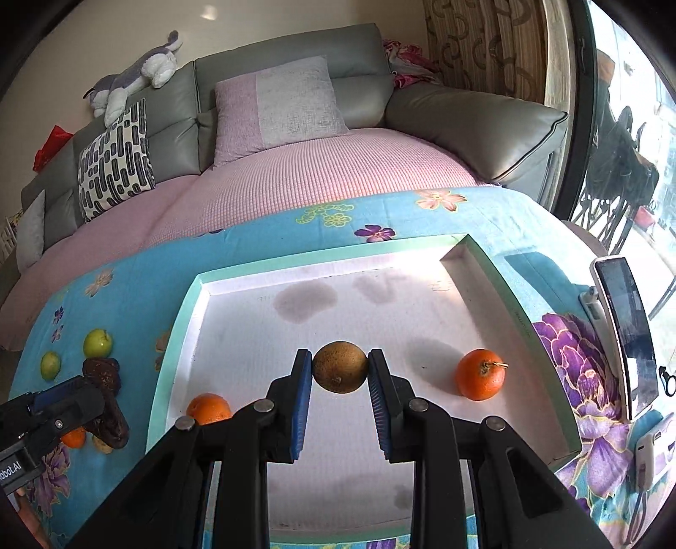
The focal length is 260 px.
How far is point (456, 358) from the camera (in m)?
0.180
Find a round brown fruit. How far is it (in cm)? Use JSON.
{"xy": [340, 368], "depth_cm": 11.1}
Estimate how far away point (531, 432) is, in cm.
12.5
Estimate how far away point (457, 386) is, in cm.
15.7
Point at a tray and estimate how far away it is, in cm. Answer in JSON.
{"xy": [175, 338], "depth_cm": 19.6}
